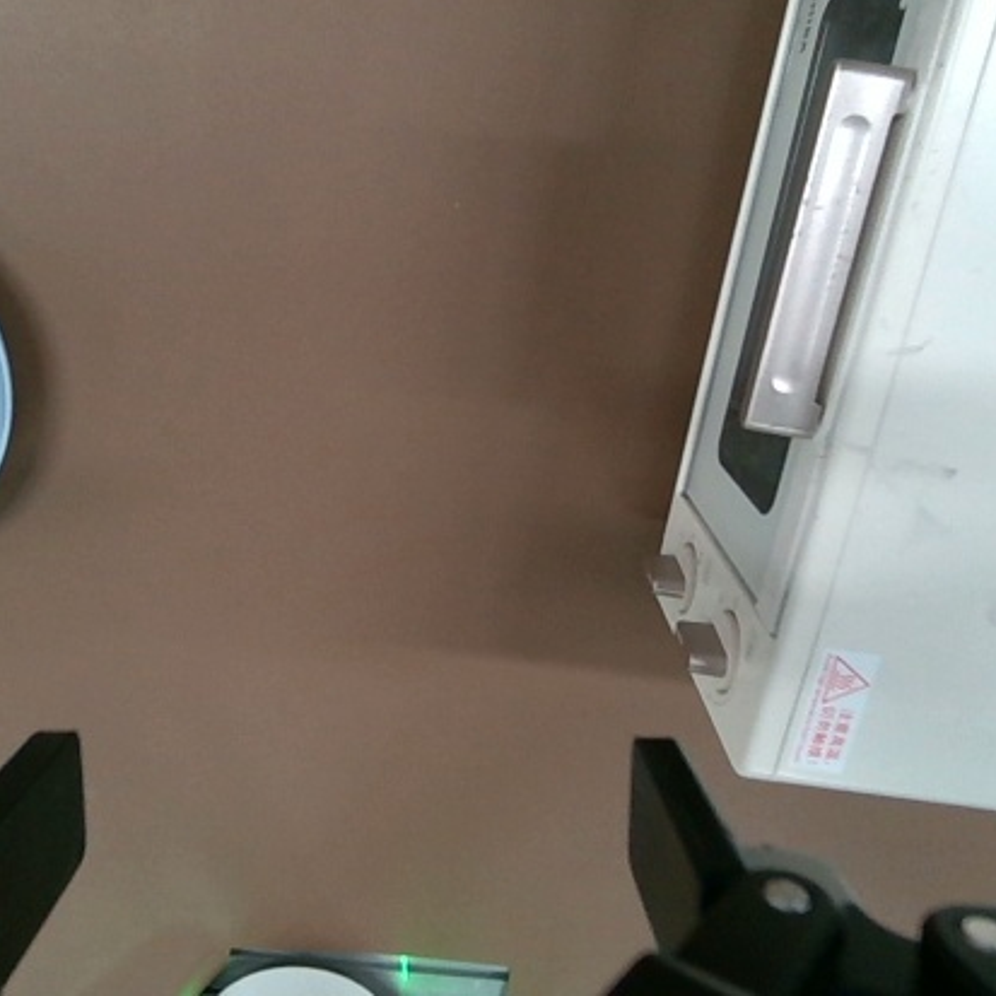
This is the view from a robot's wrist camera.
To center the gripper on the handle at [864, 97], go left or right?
right
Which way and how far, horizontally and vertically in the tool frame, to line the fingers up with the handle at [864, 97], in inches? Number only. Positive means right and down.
6.2, -5.6
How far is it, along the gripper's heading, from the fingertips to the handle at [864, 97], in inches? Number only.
7.1
